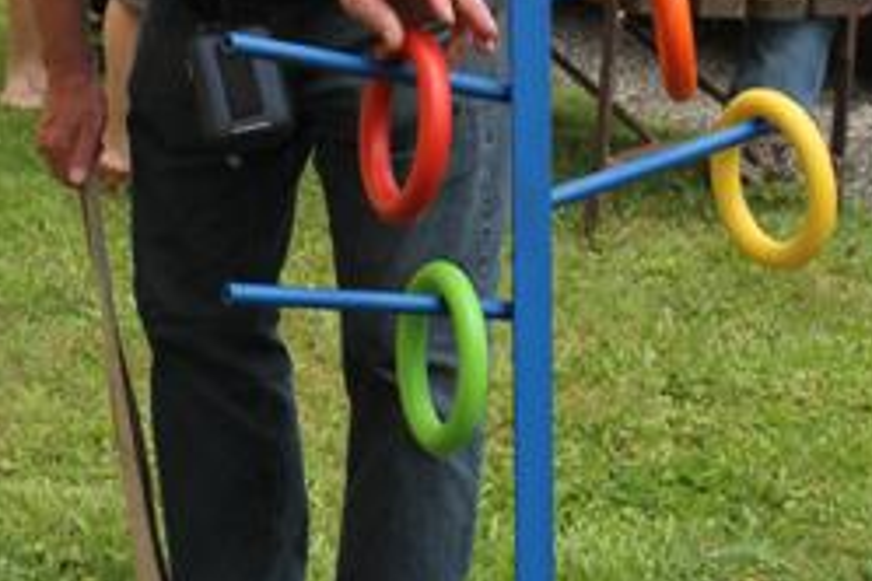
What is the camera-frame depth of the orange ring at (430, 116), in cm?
287.5
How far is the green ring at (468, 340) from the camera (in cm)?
290.3
